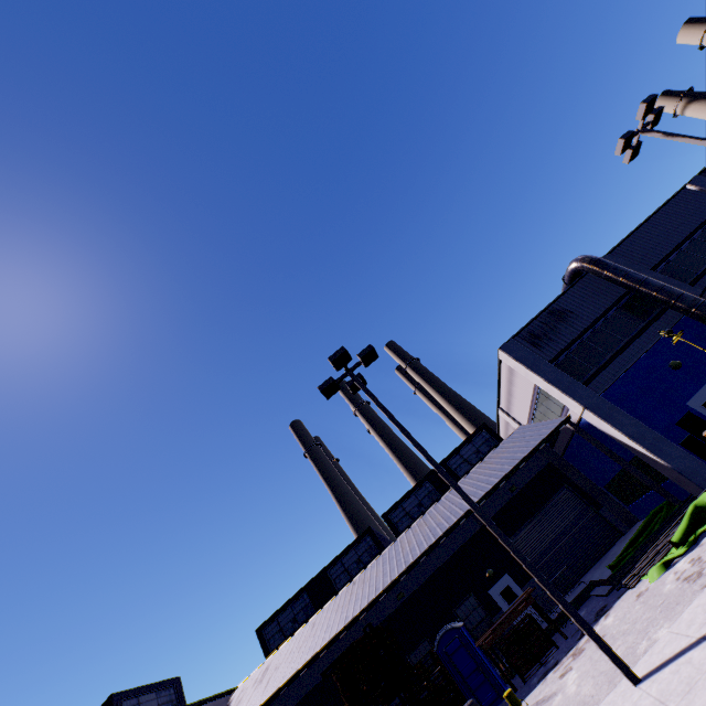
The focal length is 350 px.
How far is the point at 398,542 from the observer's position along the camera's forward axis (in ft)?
72.1

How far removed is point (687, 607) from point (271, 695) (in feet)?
54.3

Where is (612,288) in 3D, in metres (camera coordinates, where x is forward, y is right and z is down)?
(19.69, 14.49, -3.60)

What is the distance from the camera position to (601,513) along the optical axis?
20344mm

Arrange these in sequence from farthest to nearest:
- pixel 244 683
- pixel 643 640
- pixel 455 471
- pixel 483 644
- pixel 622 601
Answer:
pixel 455 471
pixel 244 683
pixel 483 644
pixel 622 601
pixel 643 640

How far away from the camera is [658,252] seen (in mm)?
20000

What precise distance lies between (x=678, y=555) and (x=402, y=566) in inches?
430

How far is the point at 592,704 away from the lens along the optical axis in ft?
25.5

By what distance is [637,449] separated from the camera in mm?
15461

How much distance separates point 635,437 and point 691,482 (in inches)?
89.9

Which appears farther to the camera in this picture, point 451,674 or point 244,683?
point 244,683

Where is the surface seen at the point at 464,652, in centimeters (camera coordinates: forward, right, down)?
(1482, 470, 1257)

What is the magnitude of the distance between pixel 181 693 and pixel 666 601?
26.6 meters

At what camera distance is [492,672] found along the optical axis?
14211 millimetres

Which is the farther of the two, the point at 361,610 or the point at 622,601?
the point at 361,610

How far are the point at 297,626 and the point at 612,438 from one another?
23.7 metres

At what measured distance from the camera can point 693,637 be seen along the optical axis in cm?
634

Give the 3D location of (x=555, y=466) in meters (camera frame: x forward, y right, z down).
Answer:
(22.33, 12.80, 7.15)

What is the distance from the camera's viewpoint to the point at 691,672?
5574 millimetres

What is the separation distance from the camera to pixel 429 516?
21594mm

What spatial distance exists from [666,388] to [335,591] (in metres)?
23.7

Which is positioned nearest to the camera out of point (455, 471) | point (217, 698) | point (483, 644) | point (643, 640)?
point (643, 640)

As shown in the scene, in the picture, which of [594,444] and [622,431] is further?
[594,444]
